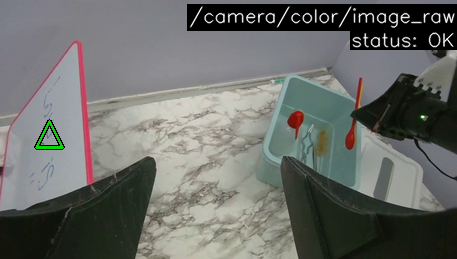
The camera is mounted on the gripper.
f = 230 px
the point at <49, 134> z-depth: 39 cm
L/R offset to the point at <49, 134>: Left: 30 cm
